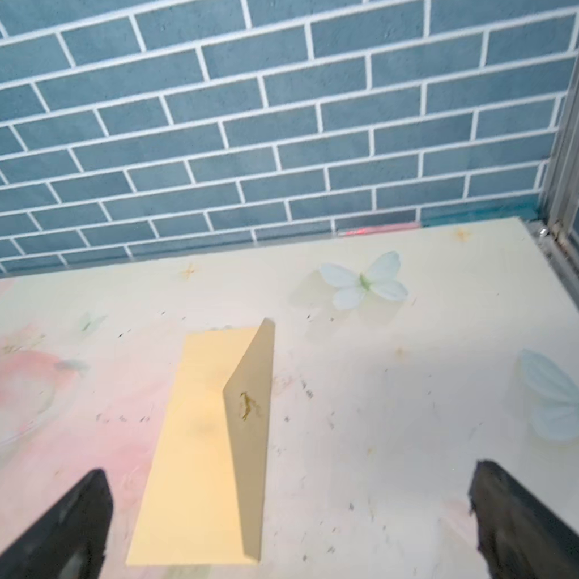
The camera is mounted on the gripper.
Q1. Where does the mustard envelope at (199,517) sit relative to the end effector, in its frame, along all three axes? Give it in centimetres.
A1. left: 7.1cm, down: 23.7cm, forward: 14.0cm

